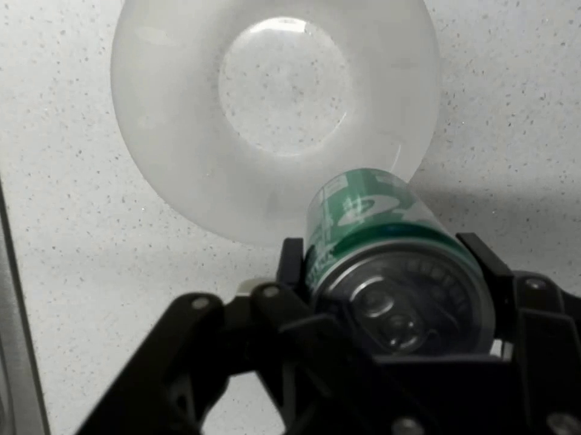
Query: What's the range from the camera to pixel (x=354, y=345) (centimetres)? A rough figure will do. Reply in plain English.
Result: The distance from the camera to pixel (x=354, y=345) comes out to 9 cm.
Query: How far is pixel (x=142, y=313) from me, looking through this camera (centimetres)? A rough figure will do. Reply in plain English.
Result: The range from the camera to pixel (x=142, y=313) is 42 cm.
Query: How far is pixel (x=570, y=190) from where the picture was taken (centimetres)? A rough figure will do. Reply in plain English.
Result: Pixel (x=570, y=190) has a depth from the camera of 37 cm.
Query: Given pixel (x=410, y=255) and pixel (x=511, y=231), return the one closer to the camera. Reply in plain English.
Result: Of pixel (x=511, y=231) and pixel (x=410, y=255), the one nearer the lens is pixel (x=410, y=255).
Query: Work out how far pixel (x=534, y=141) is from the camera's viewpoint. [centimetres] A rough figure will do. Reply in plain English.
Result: From the viewpoint of this photo, pixel (x=534, y=141) is 36 cm away.
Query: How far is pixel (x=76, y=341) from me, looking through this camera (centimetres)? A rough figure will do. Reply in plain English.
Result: The photo places pixel (x=76, y=341) at a depth of 43 cm.
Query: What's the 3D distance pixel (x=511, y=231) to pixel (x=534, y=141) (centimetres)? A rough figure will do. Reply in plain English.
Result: The 3D distance between pixel (x=511, y=231) and pixel (x=534, y=141) comes to 8 cm.
